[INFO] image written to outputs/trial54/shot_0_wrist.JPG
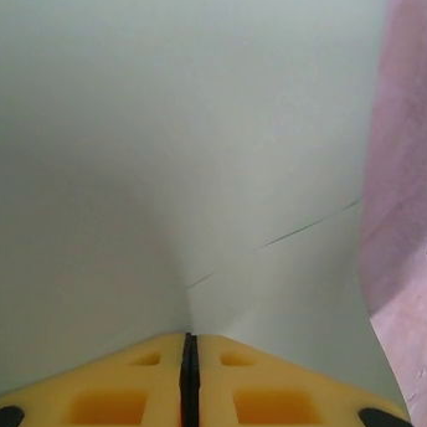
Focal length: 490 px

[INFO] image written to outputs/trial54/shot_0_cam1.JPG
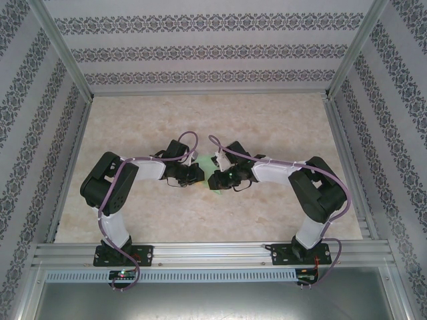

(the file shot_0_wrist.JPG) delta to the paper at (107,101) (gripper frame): Left by 0.012 metres, then up by 0.052 metres, then back by 0.004 metres
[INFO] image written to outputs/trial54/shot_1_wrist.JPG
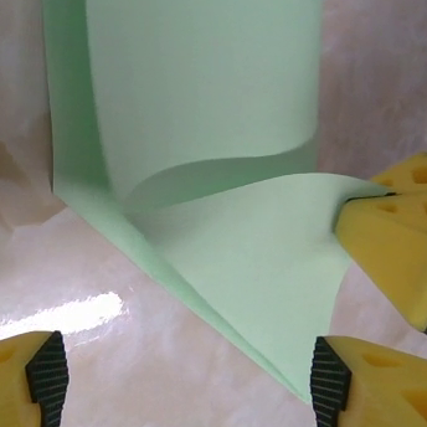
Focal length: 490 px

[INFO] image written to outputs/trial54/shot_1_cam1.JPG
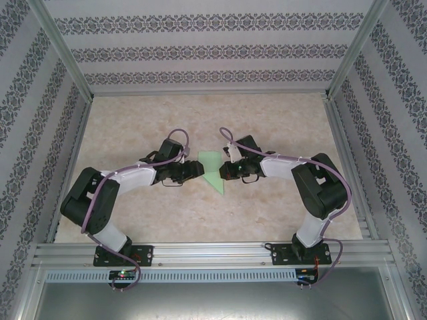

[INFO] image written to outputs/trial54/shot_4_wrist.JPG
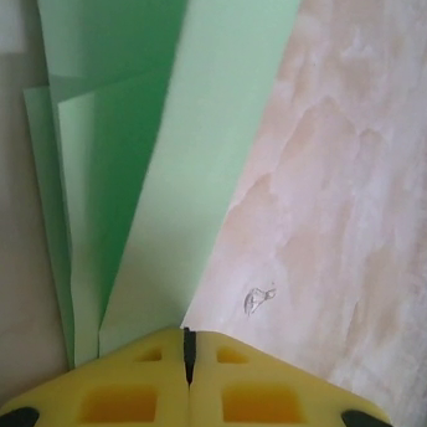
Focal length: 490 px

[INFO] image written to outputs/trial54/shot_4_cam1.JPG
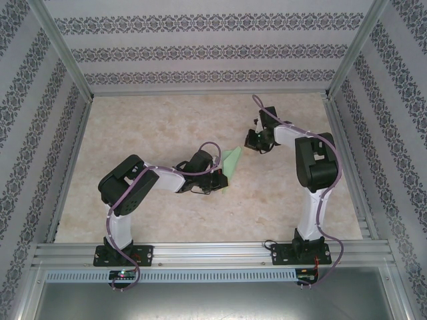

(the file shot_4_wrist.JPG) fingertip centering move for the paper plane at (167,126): Left by 0.003 metres, then up by 0.049 metres
